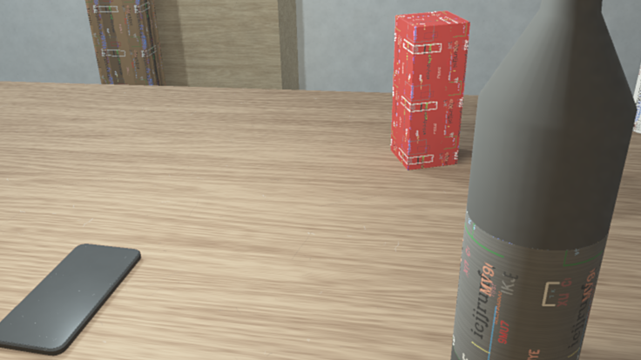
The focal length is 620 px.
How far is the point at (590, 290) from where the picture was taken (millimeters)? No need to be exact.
~399 mm

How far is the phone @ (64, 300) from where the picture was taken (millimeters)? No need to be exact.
~572 mm

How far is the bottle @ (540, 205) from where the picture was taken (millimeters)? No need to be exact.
~361 mm

